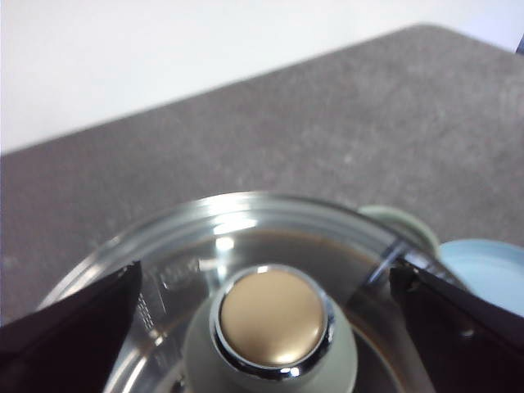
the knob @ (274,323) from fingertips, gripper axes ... Right by 0.1 cm, down by 2.1 cm, forward by 0.7 cm.
